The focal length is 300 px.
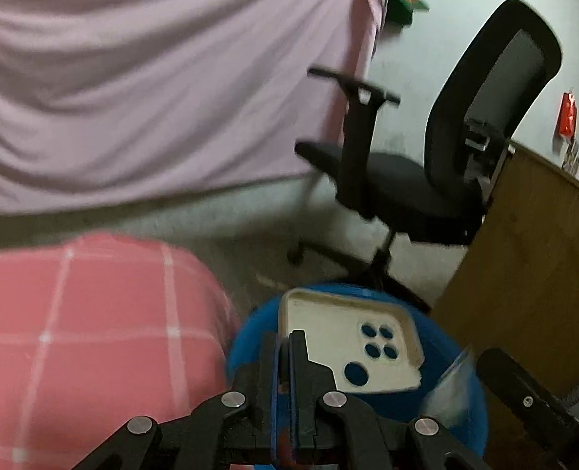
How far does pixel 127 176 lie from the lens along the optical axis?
868mm

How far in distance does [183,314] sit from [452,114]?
515mm

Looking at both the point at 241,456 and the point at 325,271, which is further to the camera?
the point at 325,271

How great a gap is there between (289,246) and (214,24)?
0.875m

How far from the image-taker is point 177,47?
2.393 feet

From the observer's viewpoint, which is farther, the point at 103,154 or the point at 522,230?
the point at 103,154

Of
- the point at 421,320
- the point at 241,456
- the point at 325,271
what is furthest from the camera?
the point at 325,271

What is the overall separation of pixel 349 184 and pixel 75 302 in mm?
521

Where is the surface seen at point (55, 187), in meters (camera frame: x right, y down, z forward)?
(-0.767, -0.180, 0.759)

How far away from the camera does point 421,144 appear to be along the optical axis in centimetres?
122.9

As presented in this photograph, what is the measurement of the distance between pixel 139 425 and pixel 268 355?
0.051 metres

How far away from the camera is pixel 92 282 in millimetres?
217

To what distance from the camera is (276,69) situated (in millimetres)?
878

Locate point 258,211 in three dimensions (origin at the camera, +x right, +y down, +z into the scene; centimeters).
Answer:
(-12.2, -9.2, 117.8)

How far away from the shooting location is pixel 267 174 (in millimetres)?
1081

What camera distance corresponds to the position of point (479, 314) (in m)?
0.519

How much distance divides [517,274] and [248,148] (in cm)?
87.7

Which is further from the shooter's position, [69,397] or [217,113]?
[217,113]

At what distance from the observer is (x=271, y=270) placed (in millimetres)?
1095

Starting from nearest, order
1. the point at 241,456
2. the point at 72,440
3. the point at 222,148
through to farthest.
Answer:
the point at 241,456
the point at 72,440
the point at 222,148

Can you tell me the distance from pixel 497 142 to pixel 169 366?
0.659 m

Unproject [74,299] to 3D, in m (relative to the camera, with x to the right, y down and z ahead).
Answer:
(-0.177, 0.048, 0.195)

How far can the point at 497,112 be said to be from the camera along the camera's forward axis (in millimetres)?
514
